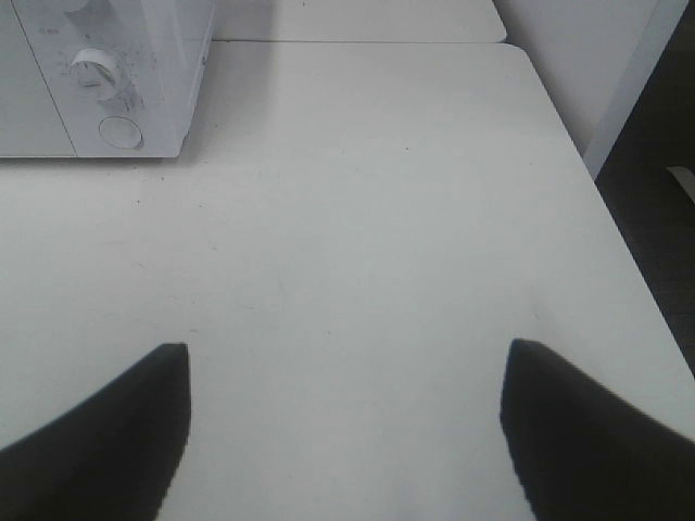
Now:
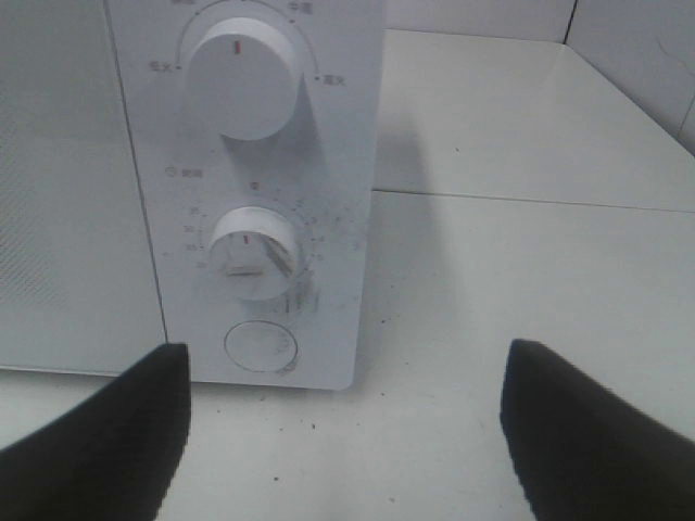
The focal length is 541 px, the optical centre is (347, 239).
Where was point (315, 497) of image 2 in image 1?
[158, 207]
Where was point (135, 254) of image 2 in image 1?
[35, 80]
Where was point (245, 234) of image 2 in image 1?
[85, 63]
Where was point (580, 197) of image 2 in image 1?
[384, 37]
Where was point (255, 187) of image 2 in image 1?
[88, 37]
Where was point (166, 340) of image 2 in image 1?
[66, 131]
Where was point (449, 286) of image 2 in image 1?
[265, 103]
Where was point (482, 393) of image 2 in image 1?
[265, 159]
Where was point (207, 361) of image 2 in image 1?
[93, 143]
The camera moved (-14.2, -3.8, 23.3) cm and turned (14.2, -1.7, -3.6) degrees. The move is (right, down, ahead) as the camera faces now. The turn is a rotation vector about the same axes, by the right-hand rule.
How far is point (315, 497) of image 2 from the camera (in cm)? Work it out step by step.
In image 1: (158, 207)
Lens distortion: small
Without the rotation = (158, 207) rotated by (-14.2, 1.7, 3.6) degrees = (172, 330)
Shift in y = 330 - 497 = -167 px
Pixels from centre = 330 - 239 = 91 px
Depth = (focal length × move down - pixels from centre × move ahead) / shift = (541 × (-3.8) - 91 × 23.3) / (-167) = (-2055.8 - 2120.3) / (-167) = -4176.1 / (-167) = 25.0 cm
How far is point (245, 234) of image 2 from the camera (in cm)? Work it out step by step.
In image 1: (85, 63)
Lens distortion: small
Without the rotation = (85, 63) rotated by (-14.2, 1.7, 3.6) degrees = (124, 190)
Shift in x = 124 - 245 = -121 px
Pixels from centre = 124 - 347 = -223 px
Depth = (focal length × move right - pixels from centre × move ahead) / shift = (541 × (-14.2) - (-223) × 23.3) / (-121) = (-7682.2 - (-5195.9)) / (-121) = -2486.3 / (-121) = 20.5 cm
